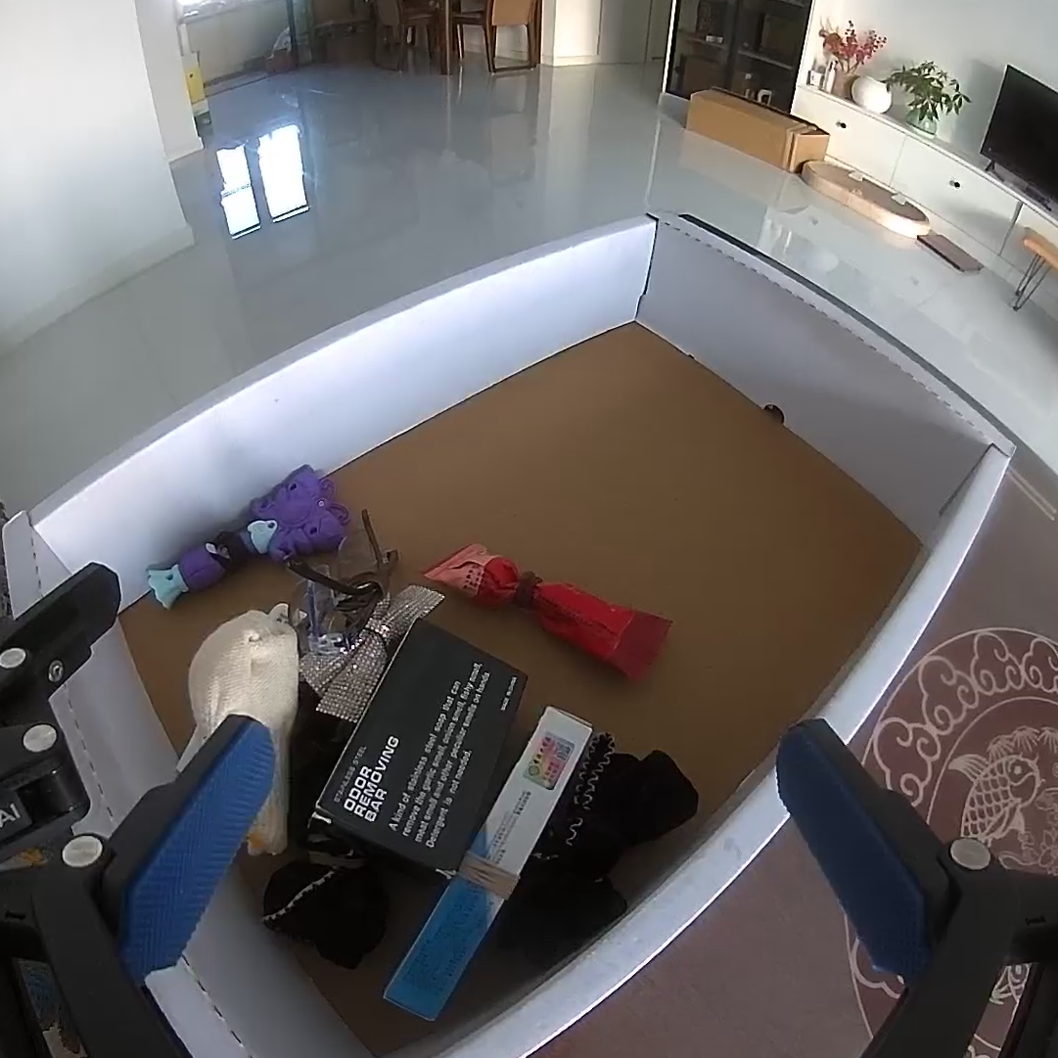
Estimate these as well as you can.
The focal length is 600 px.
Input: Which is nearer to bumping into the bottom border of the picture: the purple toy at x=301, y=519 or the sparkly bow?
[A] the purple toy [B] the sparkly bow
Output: B
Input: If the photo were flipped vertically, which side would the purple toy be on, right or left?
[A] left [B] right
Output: A
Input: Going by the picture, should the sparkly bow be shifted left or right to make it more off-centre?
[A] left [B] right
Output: A
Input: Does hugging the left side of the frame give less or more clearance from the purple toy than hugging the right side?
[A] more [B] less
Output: B
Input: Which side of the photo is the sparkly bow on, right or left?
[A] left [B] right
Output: A
